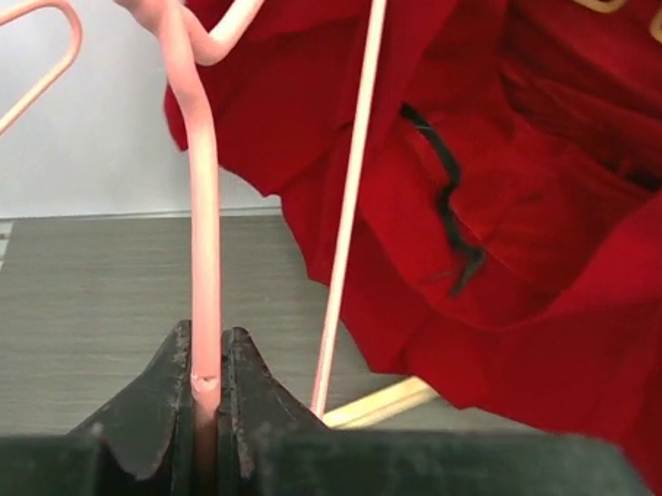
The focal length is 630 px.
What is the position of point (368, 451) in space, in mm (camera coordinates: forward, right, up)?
(39, 2, -12)

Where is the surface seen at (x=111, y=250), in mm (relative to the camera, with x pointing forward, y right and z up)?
(673, -243, -2)

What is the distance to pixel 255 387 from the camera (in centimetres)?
10.6

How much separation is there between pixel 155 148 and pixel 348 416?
32.0 cm

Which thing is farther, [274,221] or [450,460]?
[274,221]

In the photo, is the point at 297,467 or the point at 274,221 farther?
the point at 274,221

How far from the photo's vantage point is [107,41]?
1.693 ft

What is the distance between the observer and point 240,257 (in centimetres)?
67.6

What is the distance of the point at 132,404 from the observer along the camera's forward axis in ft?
0.304

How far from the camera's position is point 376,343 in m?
0.569

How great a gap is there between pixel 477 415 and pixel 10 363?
0.448 meters

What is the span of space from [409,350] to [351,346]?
0.257 feet

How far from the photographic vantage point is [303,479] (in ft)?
0.122

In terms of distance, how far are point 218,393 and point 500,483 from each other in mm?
71

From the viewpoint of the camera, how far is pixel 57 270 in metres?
0.655

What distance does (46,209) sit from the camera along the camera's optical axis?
685 mm

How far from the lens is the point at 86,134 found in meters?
0.600

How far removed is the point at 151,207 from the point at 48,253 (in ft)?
0.413

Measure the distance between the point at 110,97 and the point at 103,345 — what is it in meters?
0.244

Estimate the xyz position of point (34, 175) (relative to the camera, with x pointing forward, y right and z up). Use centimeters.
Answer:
(64.1, -31.9, 7.9)
